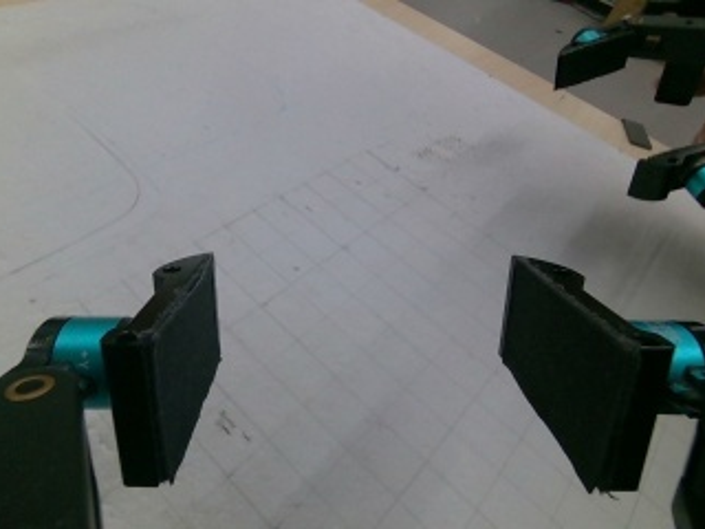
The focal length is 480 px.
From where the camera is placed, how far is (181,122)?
0.948 ft

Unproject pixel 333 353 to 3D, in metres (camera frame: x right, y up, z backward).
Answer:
(-0.009, -0.039, -0.211)

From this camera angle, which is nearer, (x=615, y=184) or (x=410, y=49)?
(x=615, y=184)

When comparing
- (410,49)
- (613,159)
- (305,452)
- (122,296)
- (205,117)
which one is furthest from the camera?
(410,49)

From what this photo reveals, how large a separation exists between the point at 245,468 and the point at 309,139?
0.214 m

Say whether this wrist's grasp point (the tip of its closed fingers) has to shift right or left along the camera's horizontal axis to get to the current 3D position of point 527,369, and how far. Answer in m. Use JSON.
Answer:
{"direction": "right", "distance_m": 0.033}

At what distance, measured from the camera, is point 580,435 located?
80 mm

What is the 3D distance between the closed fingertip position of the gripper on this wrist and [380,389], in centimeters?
10.4

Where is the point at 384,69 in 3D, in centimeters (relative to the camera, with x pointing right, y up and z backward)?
(2.7, 16.8, -41.3)

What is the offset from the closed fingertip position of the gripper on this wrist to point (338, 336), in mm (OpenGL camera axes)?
(-8, -26, -105)

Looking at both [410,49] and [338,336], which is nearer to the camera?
[338,336]

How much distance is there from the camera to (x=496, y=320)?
25.2 cm

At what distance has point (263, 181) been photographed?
0.274 meters

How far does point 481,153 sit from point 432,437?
0.763 feet

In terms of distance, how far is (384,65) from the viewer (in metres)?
0.417

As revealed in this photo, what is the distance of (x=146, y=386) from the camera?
0.067 m

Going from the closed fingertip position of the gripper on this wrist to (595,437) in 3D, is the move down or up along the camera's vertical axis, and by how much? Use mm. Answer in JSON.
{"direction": "down", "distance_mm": 20}

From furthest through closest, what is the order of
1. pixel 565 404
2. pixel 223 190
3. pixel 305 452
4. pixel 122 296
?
pixel 223 190, pixel 122 296, pixel 305 452, pixel 565 404

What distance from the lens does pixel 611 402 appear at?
0.074 metres

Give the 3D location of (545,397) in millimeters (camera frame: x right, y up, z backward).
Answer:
(35, -24, -90)

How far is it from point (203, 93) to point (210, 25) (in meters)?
0.110

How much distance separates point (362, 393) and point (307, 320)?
41 mm

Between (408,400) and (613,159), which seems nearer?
(408,400)

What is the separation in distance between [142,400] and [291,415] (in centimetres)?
12.5

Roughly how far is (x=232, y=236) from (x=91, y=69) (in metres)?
0.173

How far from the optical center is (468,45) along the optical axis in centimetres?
52.1

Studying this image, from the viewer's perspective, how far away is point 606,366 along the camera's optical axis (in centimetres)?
7.5
